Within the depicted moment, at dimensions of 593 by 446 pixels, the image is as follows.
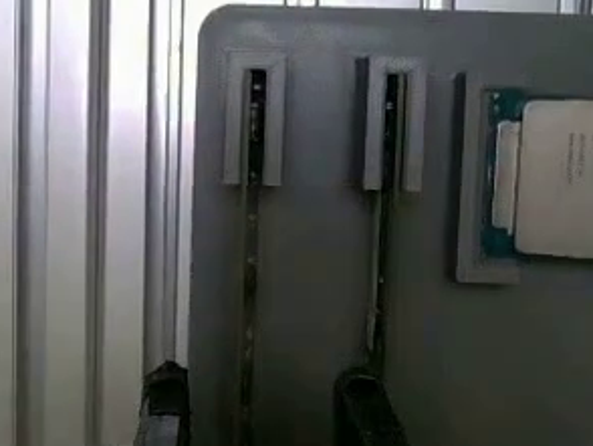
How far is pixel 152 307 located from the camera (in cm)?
24.0

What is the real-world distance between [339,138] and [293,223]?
0.027 m

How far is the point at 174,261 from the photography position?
23.7cm

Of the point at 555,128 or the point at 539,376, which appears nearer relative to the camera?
the point at 555,128

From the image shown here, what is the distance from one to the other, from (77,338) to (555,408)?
0.462ft

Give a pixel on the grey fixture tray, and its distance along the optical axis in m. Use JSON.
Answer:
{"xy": [317, 134], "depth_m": 0.226}

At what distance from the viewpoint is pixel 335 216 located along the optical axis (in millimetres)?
229

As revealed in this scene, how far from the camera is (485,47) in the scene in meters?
0.228

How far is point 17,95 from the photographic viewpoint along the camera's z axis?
0.229 meters

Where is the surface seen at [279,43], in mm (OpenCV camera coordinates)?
(-5, -51, 224)

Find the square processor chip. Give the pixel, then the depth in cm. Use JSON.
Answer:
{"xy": [583, 172], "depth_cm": 22.0}

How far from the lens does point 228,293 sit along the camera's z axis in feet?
0.753

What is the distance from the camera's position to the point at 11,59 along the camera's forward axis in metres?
0.227

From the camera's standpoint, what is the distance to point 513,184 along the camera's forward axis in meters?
0.220

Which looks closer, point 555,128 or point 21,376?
point 555,128

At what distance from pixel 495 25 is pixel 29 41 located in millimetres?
136

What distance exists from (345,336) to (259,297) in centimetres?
2.7

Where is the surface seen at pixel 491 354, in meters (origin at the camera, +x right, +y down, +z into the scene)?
(0.055, 0.037, 0.238)
